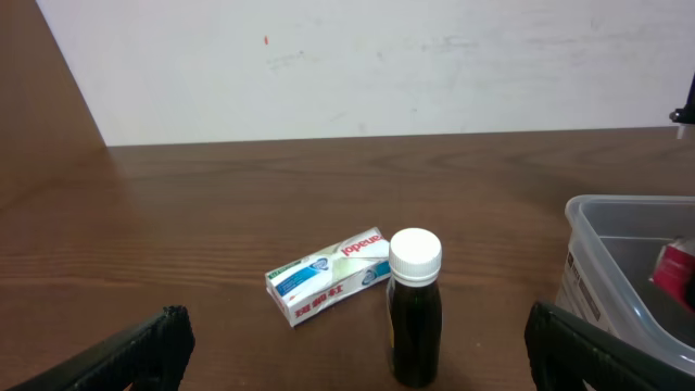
Give the 3D coordinates of the bottle relative to the camera origin, in millimeters, with the axis convention x right, y up, z forward.
Answer:
(36, -60, 200)
